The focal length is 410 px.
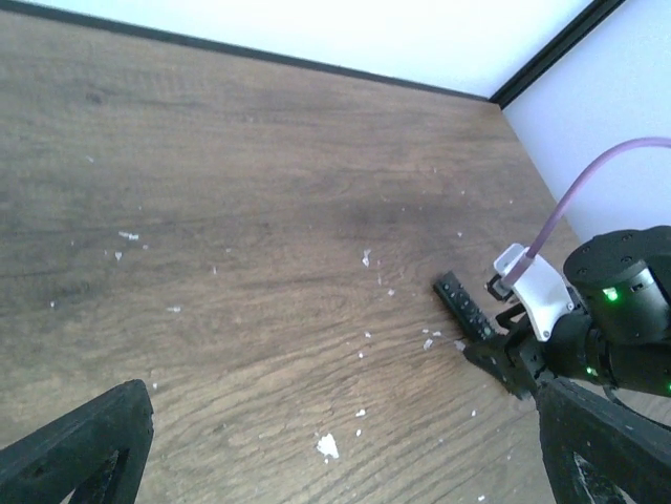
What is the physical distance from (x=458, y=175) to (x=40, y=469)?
63.1 centimetres

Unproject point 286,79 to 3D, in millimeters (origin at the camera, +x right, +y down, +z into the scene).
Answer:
(-68, -227, 527)

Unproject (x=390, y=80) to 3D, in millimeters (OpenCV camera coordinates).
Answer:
(86, -295, 691)

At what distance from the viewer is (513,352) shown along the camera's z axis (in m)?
0.361

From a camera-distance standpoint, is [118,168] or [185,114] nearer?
[118,168]

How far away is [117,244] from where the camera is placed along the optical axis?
323mm

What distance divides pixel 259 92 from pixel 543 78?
0.616 metres

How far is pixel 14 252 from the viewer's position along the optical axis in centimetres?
28.4

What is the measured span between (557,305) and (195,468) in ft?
1.057

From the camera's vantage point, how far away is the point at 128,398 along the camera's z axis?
8.7cm

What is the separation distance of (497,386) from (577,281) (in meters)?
0.228

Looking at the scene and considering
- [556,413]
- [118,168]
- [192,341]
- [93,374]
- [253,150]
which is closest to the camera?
[556,413]

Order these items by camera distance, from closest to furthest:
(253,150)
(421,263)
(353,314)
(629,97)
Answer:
(353,314)
(253,150)
(421,263)
(629,97)

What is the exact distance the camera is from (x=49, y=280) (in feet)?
0.941

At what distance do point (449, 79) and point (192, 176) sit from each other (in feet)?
1.868

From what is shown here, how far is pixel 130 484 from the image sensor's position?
86 mm

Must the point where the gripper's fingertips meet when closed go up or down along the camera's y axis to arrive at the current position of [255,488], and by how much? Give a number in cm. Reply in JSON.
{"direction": "down", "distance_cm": 13.3}

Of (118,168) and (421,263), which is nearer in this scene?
(118,168)

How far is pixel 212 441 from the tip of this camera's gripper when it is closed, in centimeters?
24.0

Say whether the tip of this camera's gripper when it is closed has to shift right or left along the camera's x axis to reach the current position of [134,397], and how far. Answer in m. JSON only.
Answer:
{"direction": "left", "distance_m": 0.045}

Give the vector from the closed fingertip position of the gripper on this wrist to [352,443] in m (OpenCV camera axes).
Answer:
(0.010, 0.124, 0.251)

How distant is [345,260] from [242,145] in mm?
164

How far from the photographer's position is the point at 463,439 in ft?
1.336

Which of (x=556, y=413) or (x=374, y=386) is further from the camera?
(x=374, y=386)

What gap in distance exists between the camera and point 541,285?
0.364 metres

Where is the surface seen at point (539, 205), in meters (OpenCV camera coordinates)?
(0.354, -0.089, 0.724)

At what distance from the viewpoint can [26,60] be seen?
1.165 feet
